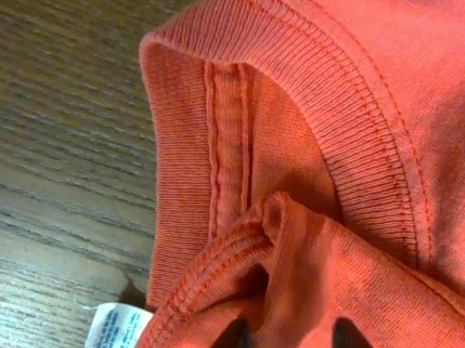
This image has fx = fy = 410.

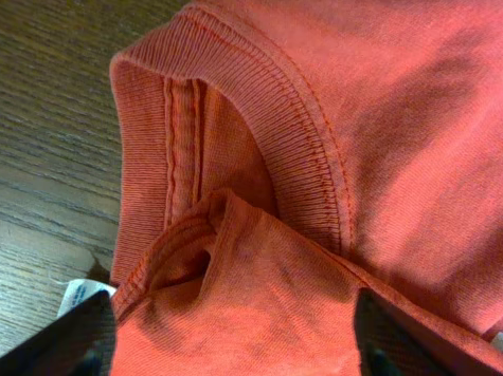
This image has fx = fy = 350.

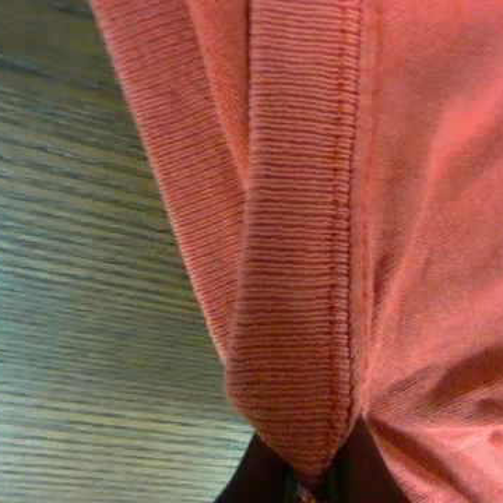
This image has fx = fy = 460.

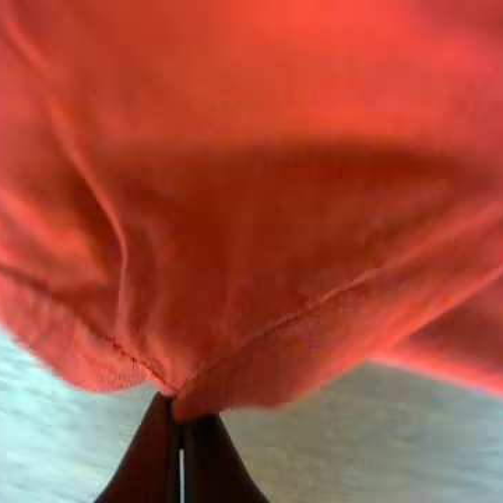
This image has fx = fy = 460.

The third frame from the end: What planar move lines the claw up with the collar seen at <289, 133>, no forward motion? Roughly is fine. Depth aside, aligning with the collar seen at <289, 133> needs a move of 2 centimetres right and 4 centimetres up.
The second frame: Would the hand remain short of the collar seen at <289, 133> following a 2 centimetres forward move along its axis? Yes
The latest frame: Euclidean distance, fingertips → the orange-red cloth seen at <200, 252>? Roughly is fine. The separation between the fingertips and the orange-red cloth seen at <200, 252> measures 4 centimetres.
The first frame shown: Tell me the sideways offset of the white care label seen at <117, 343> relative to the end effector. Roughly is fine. I need to move sideways to line up with the white care label seen at <117, 343>, and the move is 5 centimetres left.
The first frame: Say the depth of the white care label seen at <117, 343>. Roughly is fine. From where the picture was taken, the white care label seen at <117, 343> is about 12 centimetres away.
